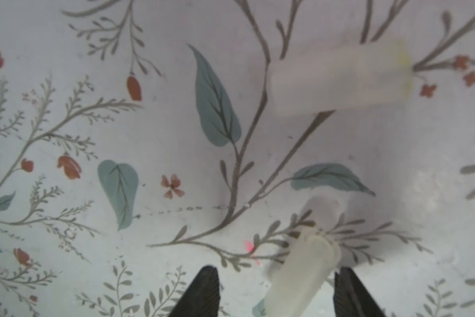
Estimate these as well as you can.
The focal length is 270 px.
Estimate how far from the lens the table cover at column 22, row 22 is. Measure in m. Roughly is fine. Number only. Answer: 0.10
Before grasping the table cover at column 22, row 22, what lateral and vertical alignment move is needed, in m? Roughly is fine. Number only. Use signs: + is left and down. Answer: [0.10, -0.08]
